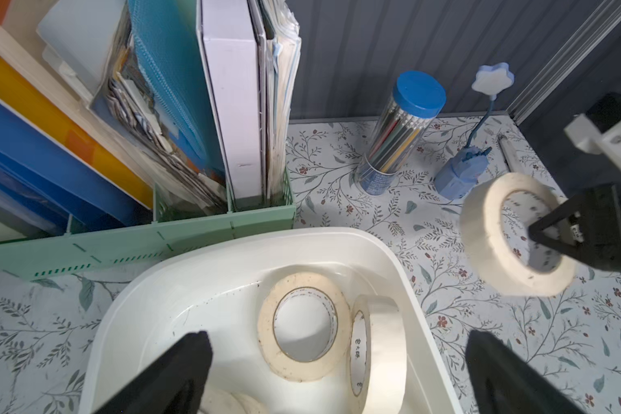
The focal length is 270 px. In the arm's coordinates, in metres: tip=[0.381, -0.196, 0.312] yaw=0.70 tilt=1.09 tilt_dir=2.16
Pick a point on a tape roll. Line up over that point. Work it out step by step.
Tape roll: pixel (520, 268)
Spot straight below the gripper: (286, 380)
Error right in the picture ≈ 0.201 m
Error up in the picture ≈ 0.079 m
Picture right, in the arm's axes = (cos(yaw), sin(yaw)) = (cos(0.70), sin(0.70)) = (0.765, 0.644)
Picture up, in the arm's axes = (-sin(yaw), cos(yaw)) = (-0.644, 0.765)
Move = error right × picture right + error up × picture up = 0.201 × (0.765, 0.644) + 0.079 × (-0.644, 0.765) = (0.103, 0.190) m
Goal = tip + move = (0.381, -0.196) + (0.103, 0.190) = (0.484, -0.006) m
Distance to move = √(0.103² + 0.190²) = 0.216 m
Lined up before the move (within 0.02 m)? 0.216 ≥ 0.02, so no
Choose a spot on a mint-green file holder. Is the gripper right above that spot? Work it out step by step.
Mint-green file holder: pixel (73, 253)
Spot straight below the gripper: (286, 380)
Error right in the picture ≈ -0.253 m
Error up in the picture ≈ 0.110 m
Picture right, in the arm's axes = (cos(yaw), sin(yaw)) = (cos(0.70), sin(0.70)) = (0.765, 0.644)
Picture up, in the arm's axes = (-sin(yaw), cos(yaw)) = (-0.644, 0.765)
Move = error right × picture right + error up × picture up = -0.253 × (0.765, 0.644) + 0.110 × (-0.644, 0.765) = (-0.264, -0.079) m
Goal = tip + move = (0.381, -0.196) + (-0.264, -0.079) = (0.117, -0.275) m
Distance to move = √((-0.264)² + (-0.079)²) = 0.276 m
Lined up (within 0.02 m)? 0.276 ≥ 0.02, so no
